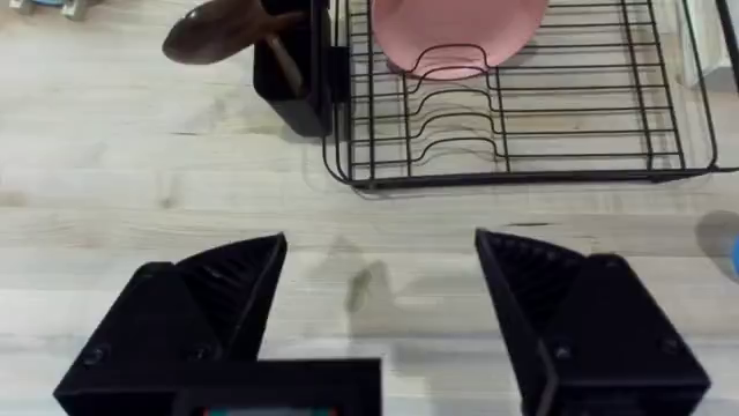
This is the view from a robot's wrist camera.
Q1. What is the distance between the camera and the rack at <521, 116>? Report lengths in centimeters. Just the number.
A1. 49.6

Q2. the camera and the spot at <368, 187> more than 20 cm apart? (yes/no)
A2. yes

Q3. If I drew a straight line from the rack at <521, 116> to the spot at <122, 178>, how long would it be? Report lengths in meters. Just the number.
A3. 0.469

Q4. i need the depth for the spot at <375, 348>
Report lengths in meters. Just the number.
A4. 0.441

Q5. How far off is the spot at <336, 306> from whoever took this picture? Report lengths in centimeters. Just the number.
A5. 45.1

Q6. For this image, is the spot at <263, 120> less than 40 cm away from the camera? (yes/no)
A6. no

